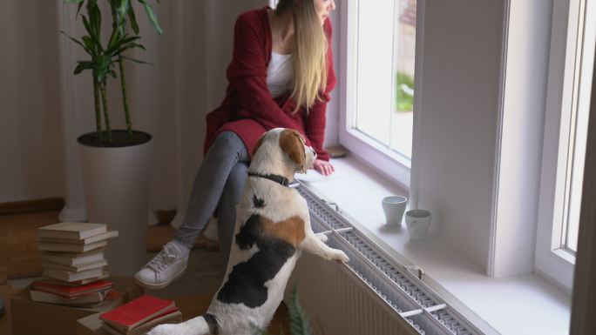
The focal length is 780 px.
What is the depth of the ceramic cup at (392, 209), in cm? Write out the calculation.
Endpoints: (394, 195), (394, 226)
Actual size: about 9.9 cm
Size in pixels = 226 - 195 = 31 px
Distance = focal length * actual size / size in pixels = 780 * 9.9 / 31 = 249.1 cm
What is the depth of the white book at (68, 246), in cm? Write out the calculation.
Endpoints: (38, 248), (105, 245)
Actual size: about 22.3 cm
Size in pixels = sqrt((105 - 38)^2 + (248 - 245)^2) = 67 px
Distance = focal length * actual size / size in pixels = 780 * 22.3 / 67 = 259.6 cm
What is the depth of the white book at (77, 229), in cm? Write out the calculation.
Endpoints: (38, 230), (107, 230)
Actual size: about 23.0 cm
Size in pixels = 107 - 38 = 69 px
Distance = focal length * actual size / size in pixels = 780 * 23.0 / 69 = 260.0 cm
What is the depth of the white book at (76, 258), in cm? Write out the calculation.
Endpoints: (42, 260), (104, 255)
Actual size: about 20.8 cm
Size in pixels = sqrt((104 - 42)^2 + (260 - 255)^2) = 62 px
Distance = focal length * actual size / size in pixels = 780 * 20.8 / 62 = 261.7 cm
